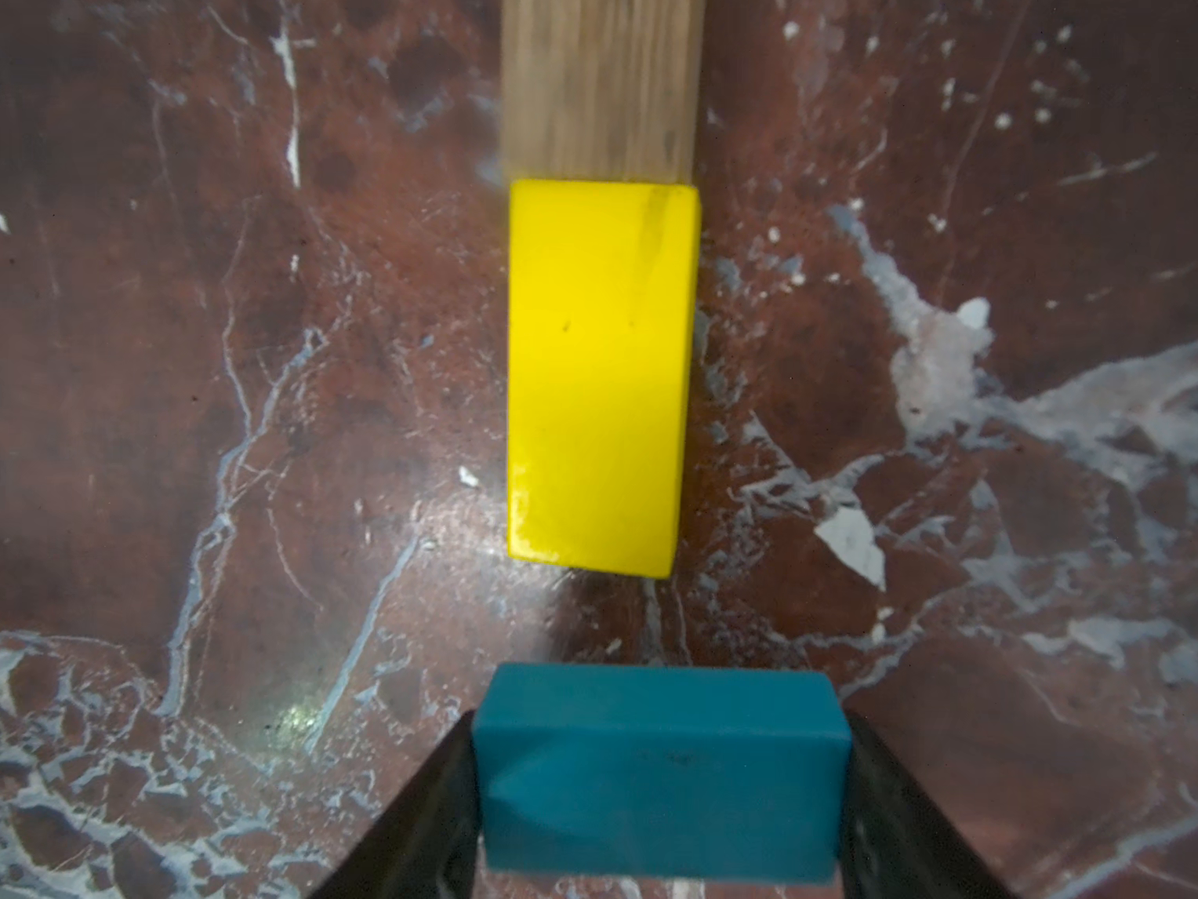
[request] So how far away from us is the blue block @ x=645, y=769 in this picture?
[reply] Roughly 8.4 centimeters.
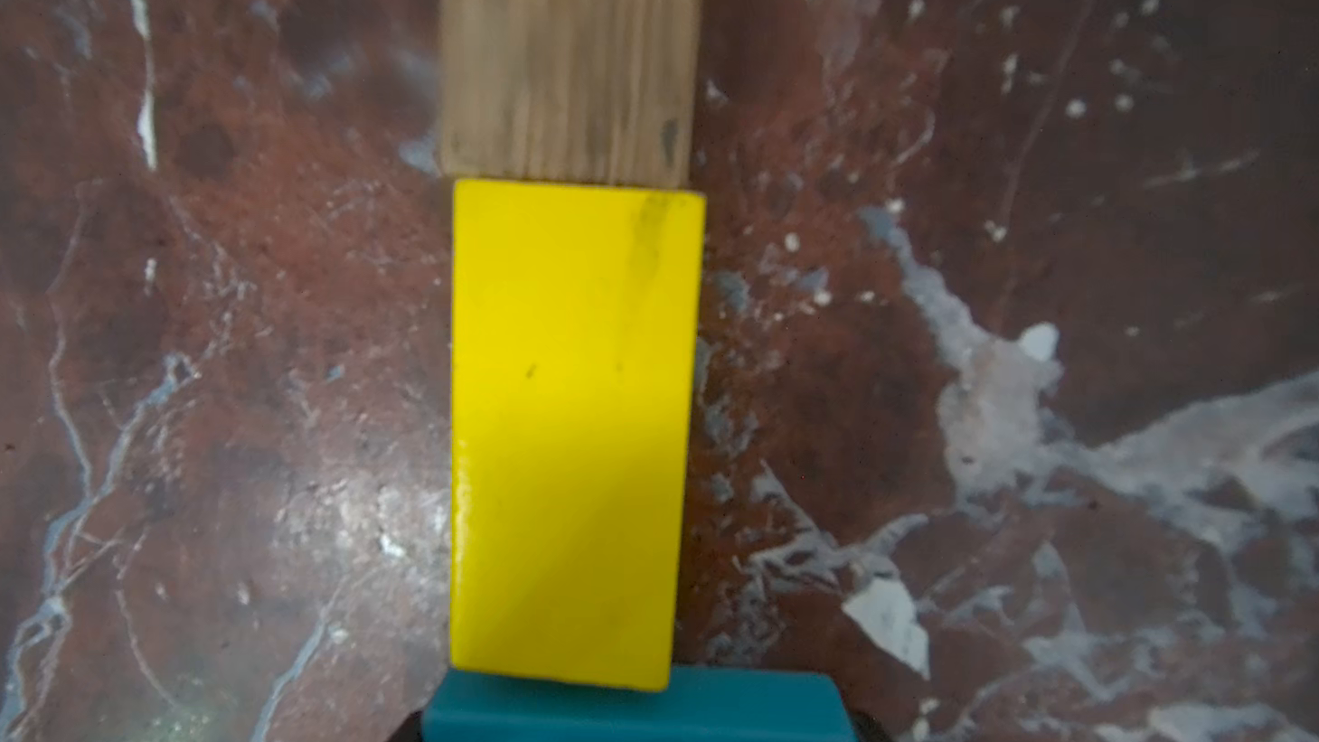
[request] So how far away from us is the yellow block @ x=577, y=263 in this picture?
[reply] Roughly 7.3 centimeters.
